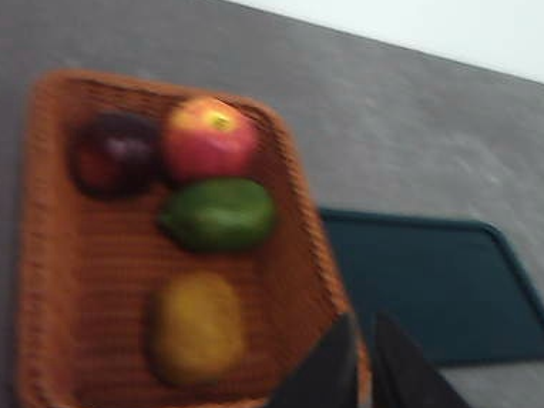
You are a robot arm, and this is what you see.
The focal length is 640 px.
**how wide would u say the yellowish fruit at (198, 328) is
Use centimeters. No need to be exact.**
It's about 6cm across.

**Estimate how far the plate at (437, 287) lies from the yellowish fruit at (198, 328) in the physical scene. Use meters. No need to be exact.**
0.27m

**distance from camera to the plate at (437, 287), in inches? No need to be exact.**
Its depth is about 23in.

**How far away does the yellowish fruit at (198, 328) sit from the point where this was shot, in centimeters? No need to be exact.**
The camera is 38cm from the yellowish fruit at (198, 328).

